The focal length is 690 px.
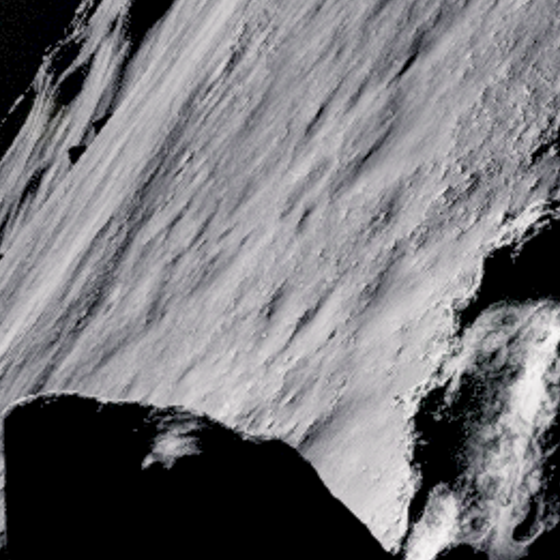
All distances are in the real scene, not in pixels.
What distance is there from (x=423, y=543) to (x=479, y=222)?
3.54 metres

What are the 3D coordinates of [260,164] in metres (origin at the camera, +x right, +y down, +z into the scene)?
(-0.40, -2.19, 12.81)

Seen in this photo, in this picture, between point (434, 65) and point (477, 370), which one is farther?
point (434, 65)

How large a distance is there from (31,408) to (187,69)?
23.7m

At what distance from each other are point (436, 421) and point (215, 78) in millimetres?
17748

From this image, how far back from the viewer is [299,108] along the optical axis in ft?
41.3

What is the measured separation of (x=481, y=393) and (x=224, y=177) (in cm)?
1071

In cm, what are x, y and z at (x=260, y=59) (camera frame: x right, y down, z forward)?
(-49, -558, 1691)

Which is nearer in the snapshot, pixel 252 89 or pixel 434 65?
pixel 434 65

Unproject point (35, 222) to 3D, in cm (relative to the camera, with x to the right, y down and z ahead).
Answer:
(-1586, -369, 4247)

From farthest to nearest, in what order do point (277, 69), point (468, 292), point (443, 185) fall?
point (277, 69), point (443, 185), point (468, 292)

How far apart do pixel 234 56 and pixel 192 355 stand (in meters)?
11.9

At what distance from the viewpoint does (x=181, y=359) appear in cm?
1084

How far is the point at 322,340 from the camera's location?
767 centimetres

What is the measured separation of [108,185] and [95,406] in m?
24.0

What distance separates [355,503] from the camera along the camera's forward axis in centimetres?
566

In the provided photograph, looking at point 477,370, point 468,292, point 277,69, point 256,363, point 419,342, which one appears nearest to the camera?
point 477,370

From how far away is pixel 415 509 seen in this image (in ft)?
13.6

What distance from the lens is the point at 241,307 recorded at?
32.9ft

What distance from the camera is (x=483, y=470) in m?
3.92

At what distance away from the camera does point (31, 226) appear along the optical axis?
43199mm

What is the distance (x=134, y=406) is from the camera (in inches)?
166

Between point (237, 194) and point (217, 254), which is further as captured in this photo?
point (237, 194)
